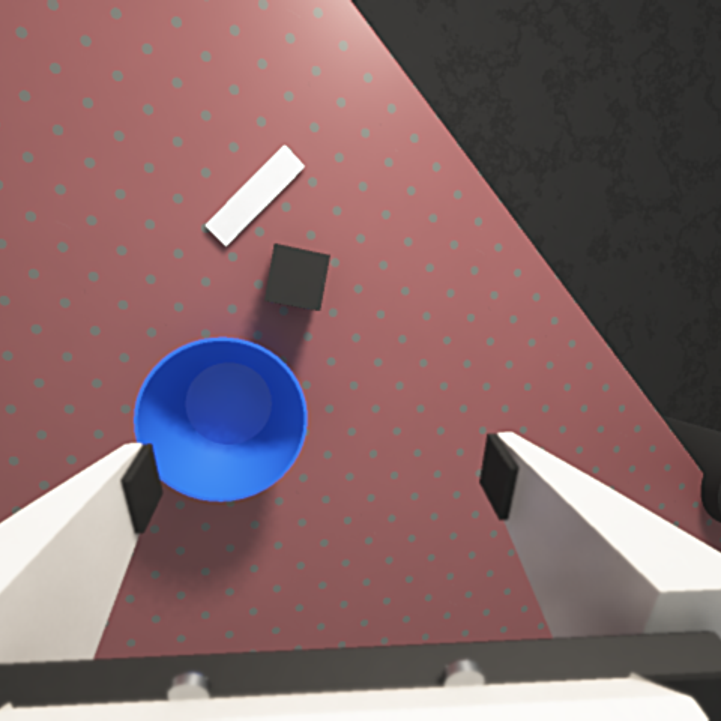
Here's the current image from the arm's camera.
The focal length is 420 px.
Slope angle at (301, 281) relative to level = 0°
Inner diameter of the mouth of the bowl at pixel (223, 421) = 11 cm
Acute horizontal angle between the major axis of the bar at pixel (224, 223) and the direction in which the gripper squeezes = 44°
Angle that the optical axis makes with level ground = 75°
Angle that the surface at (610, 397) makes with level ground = 0°
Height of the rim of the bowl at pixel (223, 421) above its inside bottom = 5 cm
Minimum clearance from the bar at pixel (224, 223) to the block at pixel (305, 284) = 3 cm
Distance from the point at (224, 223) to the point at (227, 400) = 14 cm
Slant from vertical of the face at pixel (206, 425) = 89°
